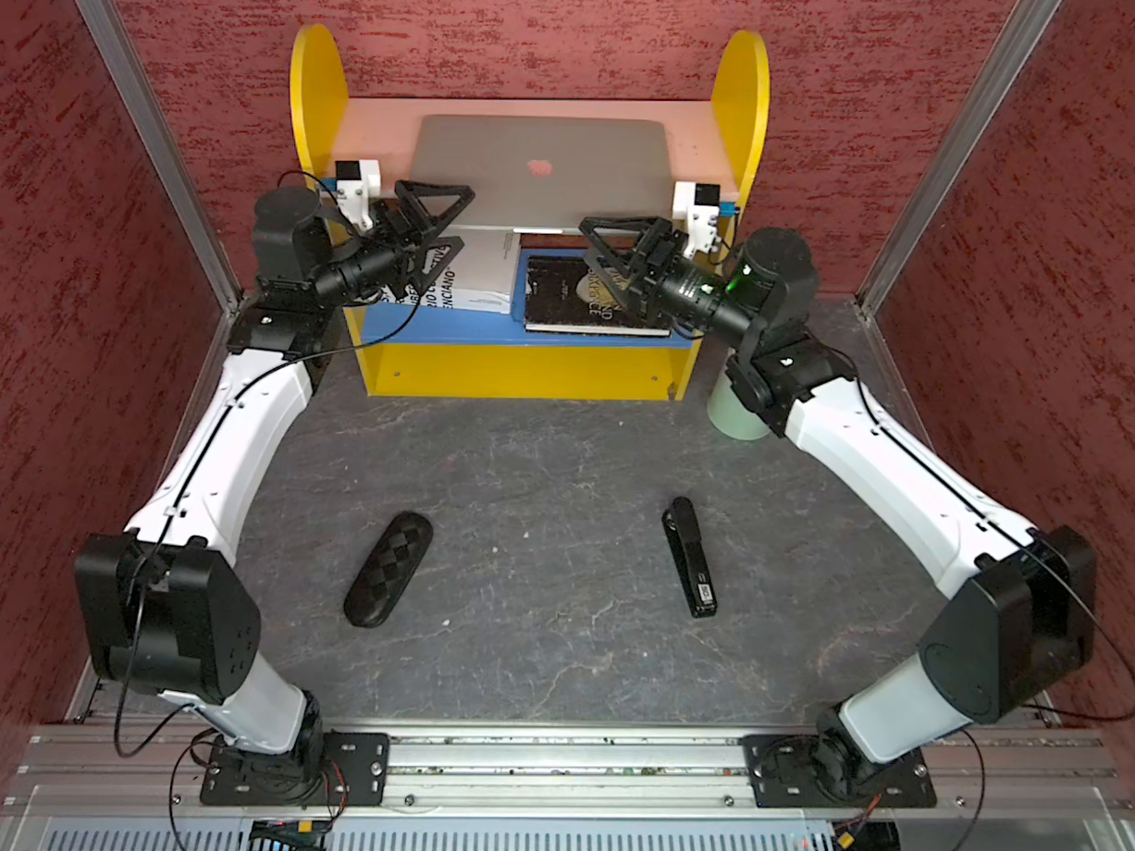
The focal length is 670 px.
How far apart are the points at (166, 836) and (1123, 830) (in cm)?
103.9
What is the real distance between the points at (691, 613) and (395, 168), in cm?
67.5
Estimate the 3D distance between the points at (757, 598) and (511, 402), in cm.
45.5
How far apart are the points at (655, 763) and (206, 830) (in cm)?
49.6
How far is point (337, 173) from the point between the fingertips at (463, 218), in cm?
13.9
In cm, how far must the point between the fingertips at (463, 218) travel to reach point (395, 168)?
14.3
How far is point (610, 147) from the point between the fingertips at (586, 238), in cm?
17.5
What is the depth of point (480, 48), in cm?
91.0
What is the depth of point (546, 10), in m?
0.868
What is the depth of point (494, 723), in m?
0.791
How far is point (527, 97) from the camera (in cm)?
95.7
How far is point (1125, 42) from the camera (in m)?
0.751
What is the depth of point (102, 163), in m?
0.897
